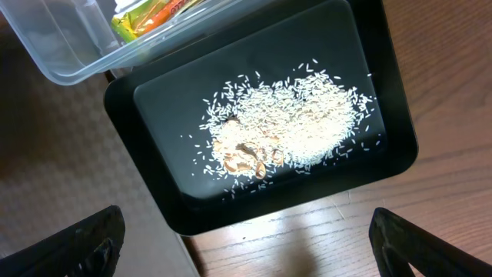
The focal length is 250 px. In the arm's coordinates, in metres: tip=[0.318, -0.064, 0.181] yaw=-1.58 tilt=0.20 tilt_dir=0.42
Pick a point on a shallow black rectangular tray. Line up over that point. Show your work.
Shallow black rectangular tray: at (332, 31)
Spot straight below the gripper: (258, 127)
Gap right in the image ~ 0.070 m
Gap up in the image ~ 0.100 m
Image right, in the arm's axes = (cos(yaw), sin(yaw)) = (cos(-1.58), sin(-1.58)) = (-0.009, -1.000)
Image up, in the arm's axes = (-sin(yaw), cos(yaw)) = (1.000, -0.009)
Move = gap right * image right + gap up * image up = 0.070 * (-0.009, -1.000) + 0.100 * (1.000, -0.009) = (0.099, -0.071) m
New position = tip + move = (0.318, -0.064) + (0.099, -0.071) = (0.417, -0.135) m
Length of the move = sqrt(0.099**2 + (-0.071)**2) = 0.122 m
Already lined up (within 0.02 m)? 0.122 >= 0.02, so no
